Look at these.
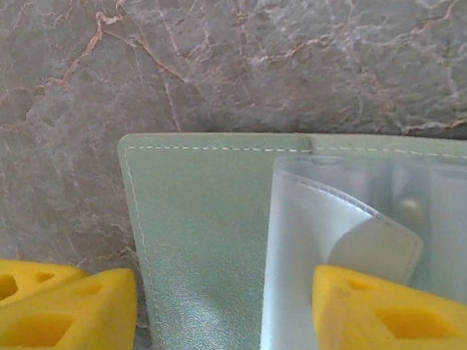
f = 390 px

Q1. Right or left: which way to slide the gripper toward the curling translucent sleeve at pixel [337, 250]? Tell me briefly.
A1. The curling translucent sleeve at pixel [337, 250]? right.

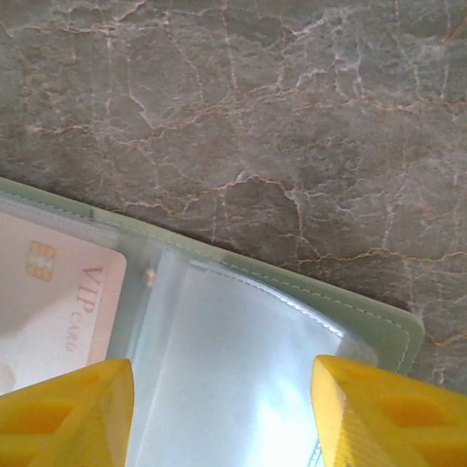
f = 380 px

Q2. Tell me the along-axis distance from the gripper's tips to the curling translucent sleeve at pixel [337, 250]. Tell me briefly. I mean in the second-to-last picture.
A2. Looks like 0.006 m.

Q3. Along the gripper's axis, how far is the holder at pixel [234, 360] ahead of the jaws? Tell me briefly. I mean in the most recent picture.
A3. Roughly 0.019 m.

